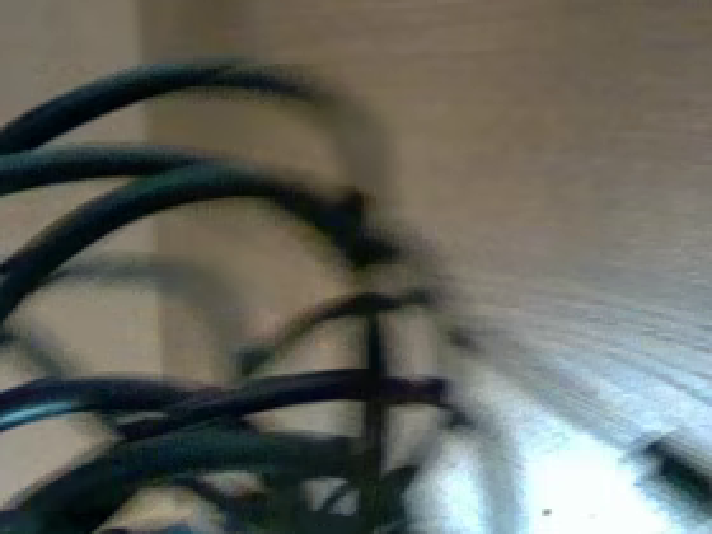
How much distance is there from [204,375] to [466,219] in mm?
514

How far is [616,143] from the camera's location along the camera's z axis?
32.9 centimetres

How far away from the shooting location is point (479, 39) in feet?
1.322

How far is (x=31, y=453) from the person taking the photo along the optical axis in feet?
3.087

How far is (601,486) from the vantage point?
36.2 centimetres

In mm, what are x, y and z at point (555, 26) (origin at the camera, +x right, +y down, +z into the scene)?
(88, -105, 354)

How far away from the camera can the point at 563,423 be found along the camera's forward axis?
38.1cm

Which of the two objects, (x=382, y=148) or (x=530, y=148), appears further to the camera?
(x=382, y=148)

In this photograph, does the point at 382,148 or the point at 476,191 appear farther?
the point at 382,148

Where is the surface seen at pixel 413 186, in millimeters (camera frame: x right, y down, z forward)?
(34, -46, 472)

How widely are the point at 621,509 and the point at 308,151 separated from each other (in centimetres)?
33.6

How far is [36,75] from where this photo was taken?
0.905 meters

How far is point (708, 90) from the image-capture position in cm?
28.7

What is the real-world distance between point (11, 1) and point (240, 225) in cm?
37.9

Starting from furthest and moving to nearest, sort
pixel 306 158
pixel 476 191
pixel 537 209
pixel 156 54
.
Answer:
pixel 156 54 → pixel 306 158 → pixel 476 191 → pixel 537 209

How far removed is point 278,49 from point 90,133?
1.289 feet

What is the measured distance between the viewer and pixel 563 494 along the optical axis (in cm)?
38.5

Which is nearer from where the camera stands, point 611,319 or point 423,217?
point 611,319

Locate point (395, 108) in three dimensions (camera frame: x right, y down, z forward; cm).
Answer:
(2.4, -9.2, 47.9)

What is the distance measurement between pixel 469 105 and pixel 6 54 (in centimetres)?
64.6

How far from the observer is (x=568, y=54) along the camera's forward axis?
1.146ft

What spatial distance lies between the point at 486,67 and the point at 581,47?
0.216 ft

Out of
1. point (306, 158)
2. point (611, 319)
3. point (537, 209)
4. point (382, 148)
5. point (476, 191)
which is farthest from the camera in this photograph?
point (306, 158)
